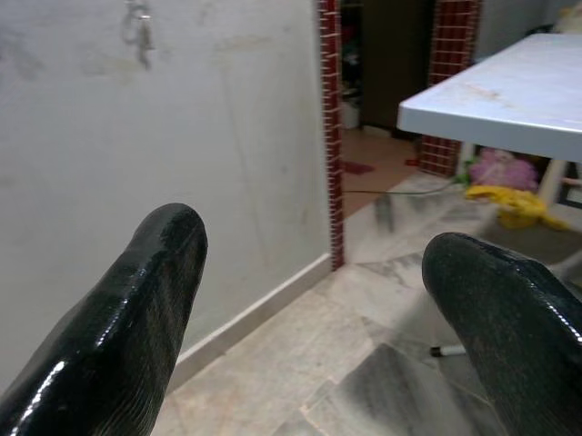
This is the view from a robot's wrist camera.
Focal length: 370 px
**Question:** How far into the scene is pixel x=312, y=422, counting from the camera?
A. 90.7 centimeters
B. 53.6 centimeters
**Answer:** A.

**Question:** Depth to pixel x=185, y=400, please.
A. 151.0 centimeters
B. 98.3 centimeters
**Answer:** B.

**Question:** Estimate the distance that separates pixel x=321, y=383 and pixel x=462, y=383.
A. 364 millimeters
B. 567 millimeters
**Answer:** A.

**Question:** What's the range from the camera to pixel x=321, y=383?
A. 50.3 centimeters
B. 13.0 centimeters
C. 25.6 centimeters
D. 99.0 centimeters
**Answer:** D.

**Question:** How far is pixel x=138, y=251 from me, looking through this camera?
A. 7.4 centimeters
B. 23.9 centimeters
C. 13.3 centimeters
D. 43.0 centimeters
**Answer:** A.

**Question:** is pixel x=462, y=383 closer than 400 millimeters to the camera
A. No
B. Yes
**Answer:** A.

